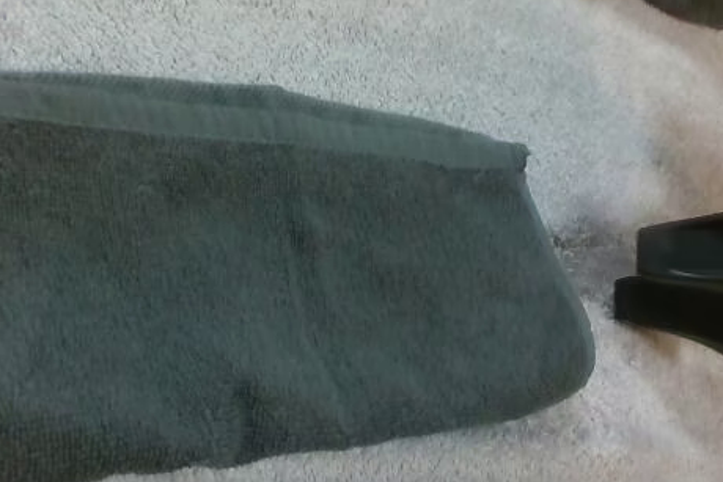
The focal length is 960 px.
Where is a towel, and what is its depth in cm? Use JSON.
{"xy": [143, 275], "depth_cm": 30.6}
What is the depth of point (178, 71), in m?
0.348
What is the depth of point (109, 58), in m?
0.331
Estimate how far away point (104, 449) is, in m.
0.270
